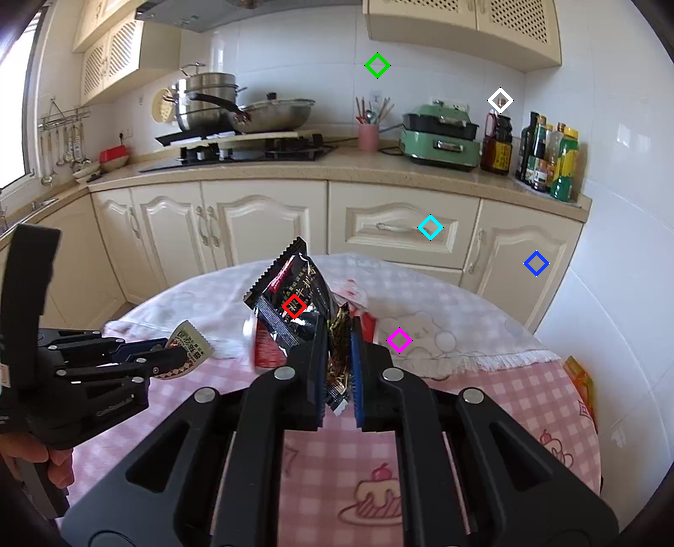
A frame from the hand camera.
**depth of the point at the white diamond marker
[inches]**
26.9

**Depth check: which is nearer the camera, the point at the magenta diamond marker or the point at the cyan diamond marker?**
point at the magenta diamond marker

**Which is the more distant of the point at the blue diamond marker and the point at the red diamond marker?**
point at the blue diamond marker

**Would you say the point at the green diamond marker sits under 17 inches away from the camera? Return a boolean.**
False

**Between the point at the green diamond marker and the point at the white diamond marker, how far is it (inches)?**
21.7

